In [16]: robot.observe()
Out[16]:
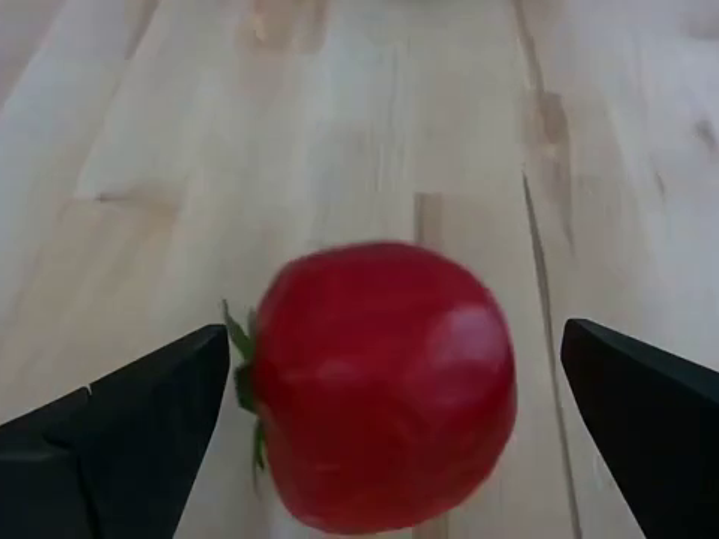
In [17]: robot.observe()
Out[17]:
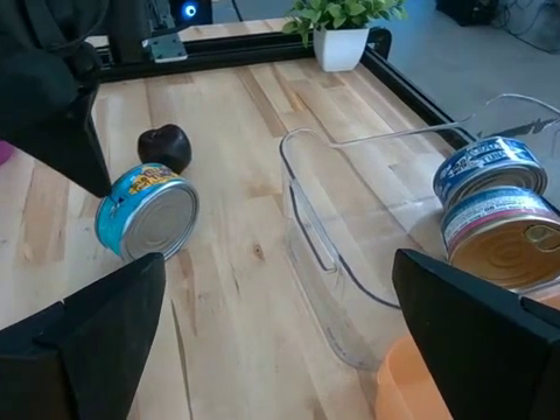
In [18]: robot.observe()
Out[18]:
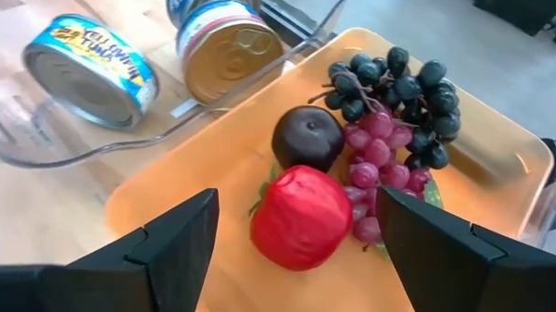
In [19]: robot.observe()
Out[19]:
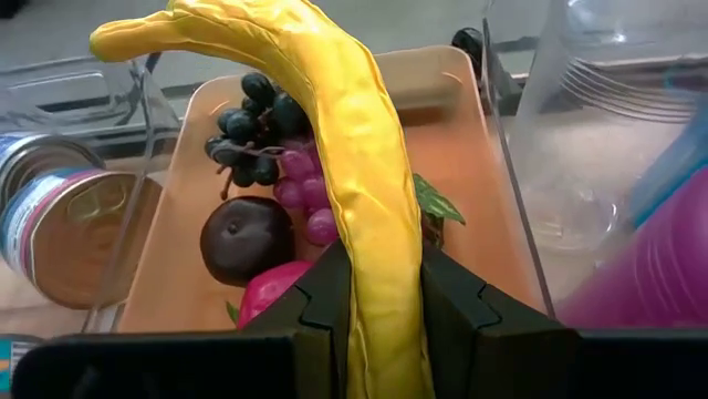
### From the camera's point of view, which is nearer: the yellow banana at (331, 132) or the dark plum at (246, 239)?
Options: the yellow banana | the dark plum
the yellow banana

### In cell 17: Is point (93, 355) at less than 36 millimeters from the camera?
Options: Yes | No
No

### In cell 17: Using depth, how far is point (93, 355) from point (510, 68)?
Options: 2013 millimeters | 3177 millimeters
3177 millimeters

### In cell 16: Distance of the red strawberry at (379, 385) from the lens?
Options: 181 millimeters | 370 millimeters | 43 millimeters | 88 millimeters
88 millimeters

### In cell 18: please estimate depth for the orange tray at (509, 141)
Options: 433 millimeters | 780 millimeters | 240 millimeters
240 millimeters

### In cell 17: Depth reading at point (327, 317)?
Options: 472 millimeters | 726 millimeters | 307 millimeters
307 millimeters

